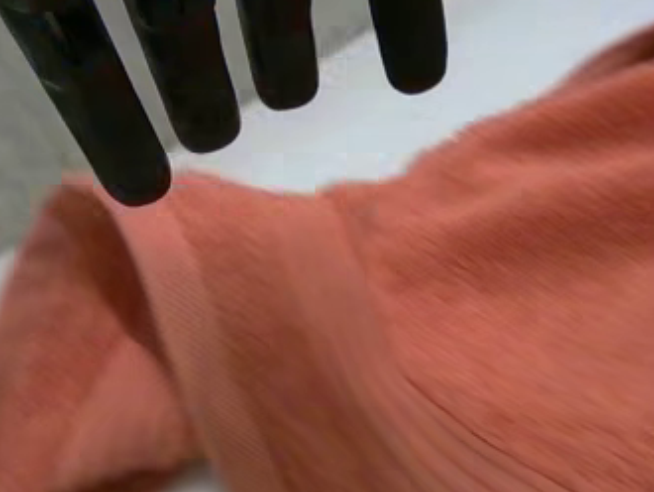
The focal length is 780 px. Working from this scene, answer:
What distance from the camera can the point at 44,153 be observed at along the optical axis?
25.59 inches

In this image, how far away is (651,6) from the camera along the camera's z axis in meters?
0.50

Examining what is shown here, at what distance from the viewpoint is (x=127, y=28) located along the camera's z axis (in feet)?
2.20

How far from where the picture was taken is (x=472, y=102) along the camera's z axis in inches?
18.92

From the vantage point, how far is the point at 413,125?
1.593 ft

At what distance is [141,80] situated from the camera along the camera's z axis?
683mm

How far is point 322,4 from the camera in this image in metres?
0.78

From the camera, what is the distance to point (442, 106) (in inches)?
19.54

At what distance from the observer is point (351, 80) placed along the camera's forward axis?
2.147 ft
